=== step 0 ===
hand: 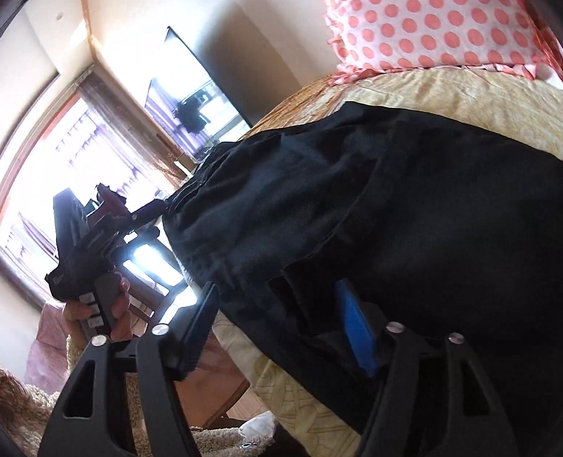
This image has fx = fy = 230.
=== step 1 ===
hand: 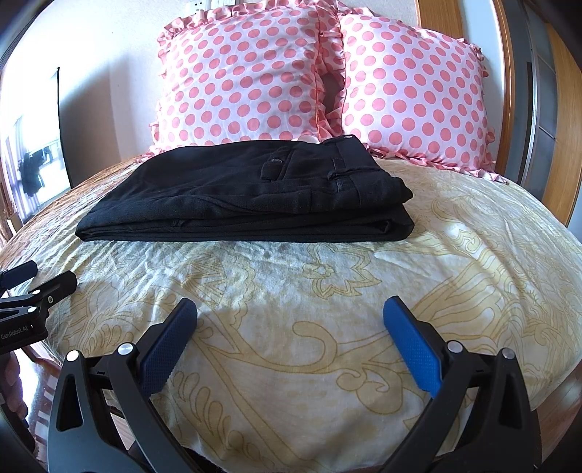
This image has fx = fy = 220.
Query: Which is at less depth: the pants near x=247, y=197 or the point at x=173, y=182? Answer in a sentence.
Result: That's the pants near x=247, y=197.
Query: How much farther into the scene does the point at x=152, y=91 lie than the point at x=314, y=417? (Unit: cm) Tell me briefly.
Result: Around 43.8 centimetres deeper.
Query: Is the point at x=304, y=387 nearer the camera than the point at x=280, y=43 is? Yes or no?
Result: Yes.
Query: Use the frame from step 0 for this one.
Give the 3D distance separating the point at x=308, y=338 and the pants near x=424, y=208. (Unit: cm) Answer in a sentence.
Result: I'd say 10.9 centimetres.
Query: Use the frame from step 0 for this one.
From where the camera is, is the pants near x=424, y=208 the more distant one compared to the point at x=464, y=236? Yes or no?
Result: Yes.
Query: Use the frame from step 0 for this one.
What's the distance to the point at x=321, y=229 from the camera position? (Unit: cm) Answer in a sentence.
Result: The depth is 16.7 centimetres.
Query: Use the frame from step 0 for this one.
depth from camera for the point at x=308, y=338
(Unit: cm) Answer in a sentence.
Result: The depth is 11.6 centimetres.
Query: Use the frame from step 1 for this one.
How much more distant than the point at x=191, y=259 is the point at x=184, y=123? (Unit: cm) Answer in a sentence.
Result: It's 28.7 centimetres farther away.
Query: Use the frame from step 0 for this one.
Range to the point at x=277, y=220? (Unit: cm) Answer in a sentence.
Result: It's about 20.1 centimetres away.
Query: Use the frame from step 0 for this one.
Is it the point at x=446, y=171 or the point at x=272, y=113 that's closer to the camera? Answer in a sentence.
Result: That would be the point at x=446, y=171.
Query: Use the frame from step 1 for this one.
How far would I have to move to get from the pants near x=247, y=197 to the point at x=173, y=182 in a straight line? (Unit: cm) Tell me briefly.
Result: About 14.1 centimetres.
